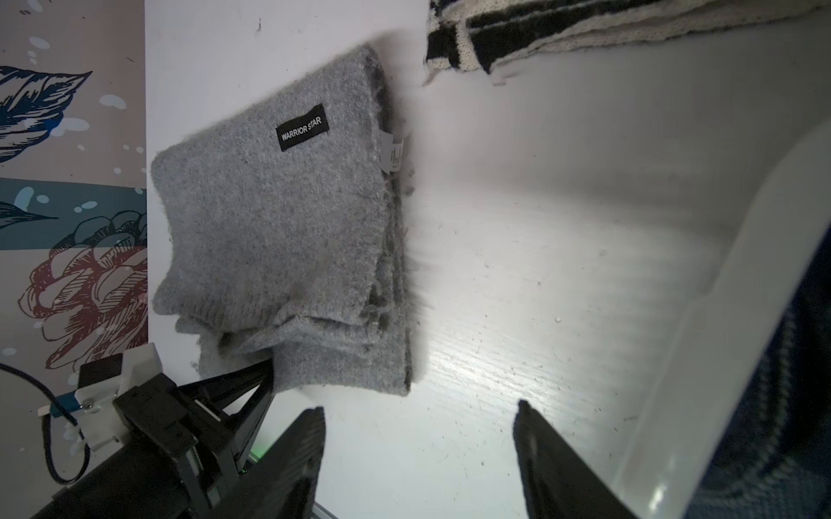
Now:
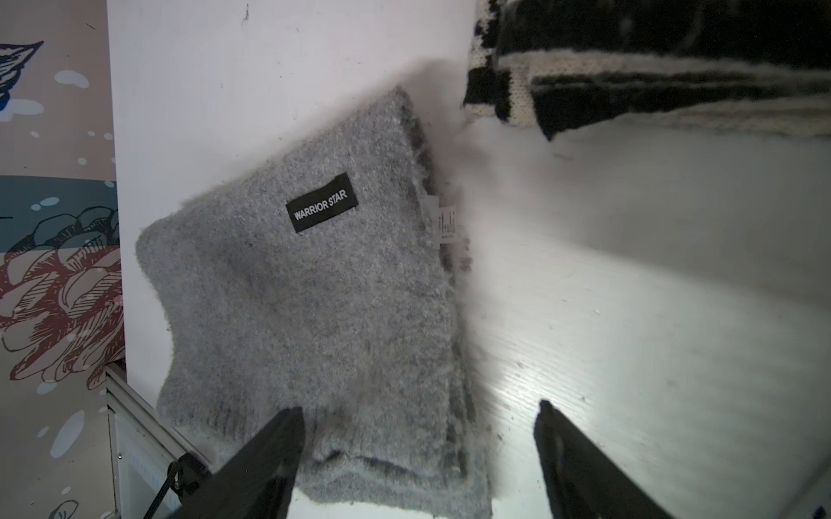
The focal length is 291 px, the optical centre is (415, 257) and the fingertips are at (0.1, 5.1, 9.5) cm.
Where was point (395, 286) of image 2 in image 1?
[349, 192]
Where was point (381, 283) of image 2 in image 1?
[340, 192]
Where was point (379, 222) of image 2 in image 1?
[343, 143]
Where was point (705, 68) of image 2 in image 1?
out of view
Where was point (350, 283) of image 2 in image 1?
[318, 194]
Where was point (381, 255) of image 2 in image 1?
[342, 170]
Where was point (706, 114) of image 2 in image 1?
[591, 34]
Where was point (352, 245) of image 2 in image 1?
[322, 162]
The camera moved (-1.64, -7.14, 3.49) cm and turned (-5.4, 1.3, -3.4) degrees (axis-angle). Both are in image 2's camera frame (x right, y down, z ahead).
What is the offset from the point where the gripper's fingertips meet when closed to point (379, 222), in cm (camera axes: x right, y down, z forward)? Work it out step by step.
Same point in image 1: (343, 143)
Lens distortion: small, but non-square pixels can throw off triangulation
Estimated depth ≈ 15.1 cm
Right of the camera = (x - centre x) × depth / focal length = (379 - 415) × 15.1 / 291 = -1.9 cm
Down from the camera = (y - centre y) × depth / focal length = (222 - 257) × 15.1 / 291 = -1.8 cm
From the fingertips = (right, down, depth) - fingertips = (-1.9, -1.8, 15.1) - (0.1, 5.1, 9.5) = (-2.0, -6.9, 5.6) cm
Between the fingers? no
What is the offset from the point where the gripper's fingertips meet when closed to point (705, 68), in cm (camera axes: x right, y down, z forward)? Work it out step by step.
Same point in image 1: out of view, so can't triangulate
Estimated depth ≈ 9.6 cm
Right of the camera ≈ 9.7 cm
Down from the camera ≈ -5.8 cm
From the fingertips = (right, down, depth) - fingertips = (9.7, -5.8, 9.6) - (0.1, 5.1, 9.5) = (9.6, -10.9, 0.1) cm
Between the fingers? no
